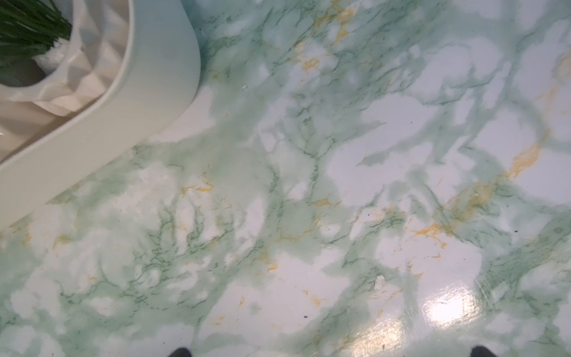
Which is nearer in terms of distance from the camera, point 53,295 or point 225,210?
point 225,210

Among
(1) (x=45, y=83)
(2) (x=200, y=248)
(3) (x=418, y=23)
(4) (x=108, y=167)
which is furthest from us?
(4) (x=108, y=167)

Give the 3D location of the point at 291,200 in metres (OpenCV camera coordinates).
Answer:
(0.006, 0.016, 0.216)

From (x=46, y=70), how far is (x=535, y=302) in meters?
0.332

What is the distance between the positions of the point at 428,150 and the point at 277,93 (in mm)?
116

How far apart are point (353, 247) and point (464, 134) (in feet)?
0.348

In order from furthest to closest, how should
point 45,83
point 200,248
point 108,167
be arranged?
point 108,167, point 200,248, point 45,83

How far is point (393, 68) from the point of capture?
0.650 feet

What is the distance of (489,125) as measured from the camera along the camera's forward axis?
0.182 metres

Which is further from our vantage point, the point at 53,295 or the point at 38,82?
the point at 53,295

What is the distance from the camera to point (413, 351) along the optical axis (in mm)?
192

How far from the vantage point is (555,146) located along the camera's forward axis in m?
0.171

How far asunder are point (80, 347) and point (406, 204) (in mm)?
301

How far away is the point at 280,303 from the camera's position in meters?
0.218

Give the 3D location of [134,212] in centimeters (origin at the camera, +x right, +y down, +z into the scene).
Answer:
(-12.2, 2.8, 24.9)

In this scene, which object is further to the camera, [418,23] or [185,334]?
[185,334]

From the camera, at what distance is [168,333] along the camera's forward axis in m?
0.242

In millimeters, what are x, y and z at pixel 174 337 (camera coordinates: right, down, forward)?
(-91, 125, 241)

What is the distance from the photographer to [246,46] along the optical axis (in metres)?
0.225

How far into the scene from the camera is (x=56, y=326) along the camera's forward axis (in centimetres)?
26.9

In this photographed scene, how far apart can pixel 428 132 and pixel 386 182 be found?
0.043 metres

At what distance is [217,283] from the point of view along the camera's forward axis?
0.758ft

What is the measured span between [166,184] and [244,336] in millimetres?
131
